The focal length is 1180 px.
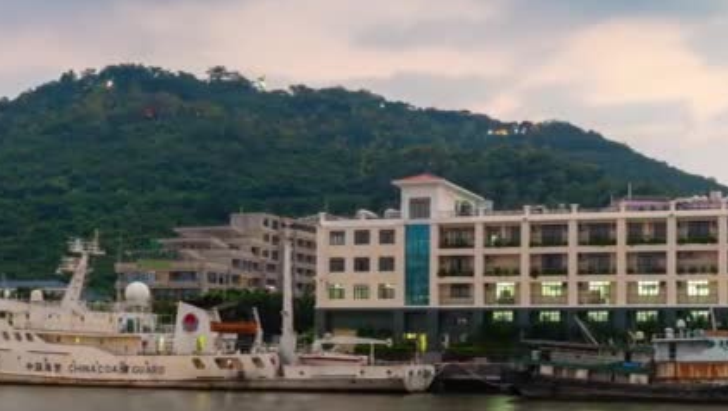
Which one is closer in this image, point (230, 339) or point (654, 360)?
point (654, 360)

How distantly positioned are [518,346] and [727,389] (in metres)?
23.0

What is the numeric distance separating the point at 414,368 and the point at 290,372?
22.7 ft

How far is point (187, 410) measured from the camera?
52612 mm

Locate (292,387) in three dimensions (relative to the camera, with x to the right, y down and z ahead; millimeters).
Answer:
(-3977, 10112, 65215)

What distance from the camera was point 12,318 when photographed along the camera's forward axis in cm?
6875

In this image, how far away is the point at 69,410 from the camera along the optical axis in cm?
5129

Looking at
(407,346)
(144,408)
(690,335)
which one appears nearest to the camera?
(144,408)

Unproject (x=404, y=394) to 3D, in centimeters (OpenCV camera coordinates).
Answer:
(222, 1034, 6421)

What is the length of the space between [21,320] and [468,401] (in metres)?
26.8

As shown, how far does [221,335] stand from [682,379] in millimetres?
27599

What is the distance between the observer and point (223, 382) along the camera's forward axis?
2606 inches

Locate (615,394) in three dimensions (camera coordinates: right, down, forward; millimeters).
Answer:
(12811, 9641, 59736)

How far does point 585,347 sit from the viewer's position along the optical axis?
65.6 meters

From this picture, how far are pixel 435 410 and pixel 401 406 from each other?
2.38 metres

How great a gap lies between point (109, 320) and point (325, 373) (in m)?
13.5

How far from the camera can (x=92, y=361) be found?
221ft

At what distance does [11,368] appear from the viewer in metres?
68.7

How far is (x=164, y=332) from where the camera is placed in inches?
2774

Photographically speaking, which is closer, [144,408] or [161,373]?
[144,408]

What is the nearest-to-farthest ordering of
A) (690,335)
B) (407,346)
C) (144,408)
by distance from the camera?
(144,408), (690,335), (407,346)

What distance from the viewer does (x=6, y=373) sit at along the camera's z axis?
6883 centimetres
